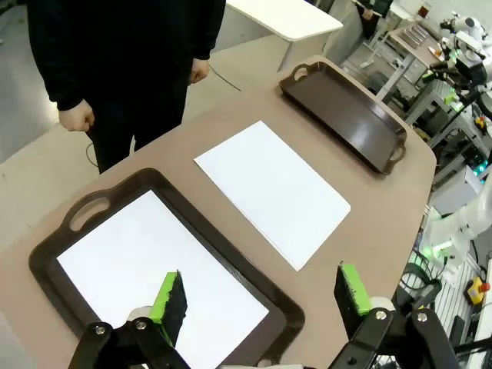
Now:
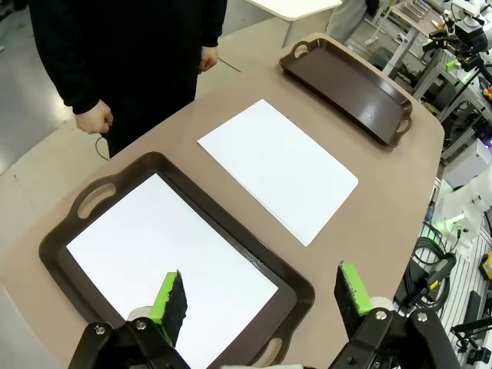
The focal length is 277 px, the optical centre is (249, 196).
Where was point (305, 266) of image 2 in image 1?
[296, 290]
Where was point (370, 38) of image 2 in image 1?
[365, 61]
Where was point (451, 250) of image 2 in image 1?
[437, 276]
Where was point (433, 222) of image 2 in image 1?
[421, 249]
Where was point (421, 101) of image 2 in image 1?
[413, 127]
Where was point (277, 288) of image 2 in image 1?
[267, 311]
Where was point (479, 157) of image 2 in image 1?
[467, 184]
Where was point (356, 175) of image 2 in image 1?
[348, 201]
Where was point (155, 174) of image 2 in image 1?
[150, 191]
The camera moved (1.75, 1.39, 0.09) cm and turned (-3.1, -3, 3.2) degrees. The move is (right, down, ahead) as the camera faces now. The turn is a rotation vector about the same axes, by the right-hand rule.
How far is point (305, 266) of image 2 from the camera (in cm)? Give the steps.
Same point in image 1: (296, 290)
Lens distortion: small
Corrected for the turn = (296, 290) rotated by (3.1, 3, -3.2) degrees = (315, 271)
Shift in x = 315 − 305 = 10 px
Pixels from centre = 315 − 249 = 66 px
Depth = (focal length × move right − pixels from centre × move ahead) ÷ shift = (277 × 1.75 − 66 × 0.09) ÷ 10 = (484.75 − 5.94) ÷ 10 = 478.81 ÷ 10 = 47.9 cm
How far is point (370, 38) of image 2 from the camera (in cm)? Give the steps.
Same point in image 1: (365, 61)
Lens distortion: too large to triangulate
Depth ≈ 291.3 cm
